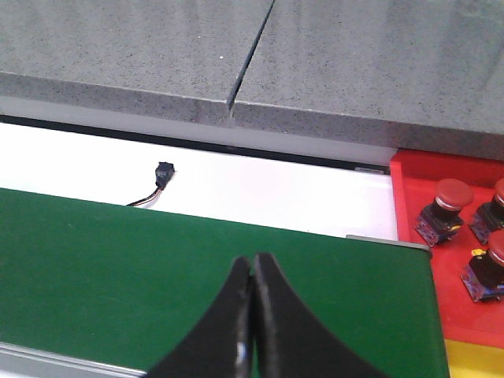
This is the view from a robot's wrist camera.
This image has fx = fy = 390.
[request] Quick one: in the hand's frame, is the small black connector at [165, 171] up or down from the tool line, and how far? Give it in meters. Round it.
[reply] 0.10 down
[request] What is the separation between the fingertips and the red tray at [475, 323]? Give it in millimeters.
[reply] 360
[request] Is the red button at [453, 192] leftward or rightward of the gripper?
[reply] right
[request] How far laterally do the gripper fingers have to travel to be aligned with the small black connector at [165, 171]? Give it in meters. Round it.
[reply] 0.12 to the left
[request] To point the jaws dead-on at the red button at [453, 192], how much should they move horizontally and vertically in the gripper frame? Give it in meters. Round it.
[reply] 0.20 to the right, 0.08 down
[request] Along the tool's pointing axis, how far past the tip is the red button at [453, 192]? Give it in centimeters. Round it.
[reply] 27
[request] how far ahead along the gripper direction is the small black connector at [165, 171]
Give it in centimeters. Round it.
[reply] 38
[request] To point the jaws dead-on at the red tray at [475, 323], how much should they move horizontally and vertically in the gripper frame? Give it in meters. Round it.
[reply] 0.22 to the right, 0.19 down
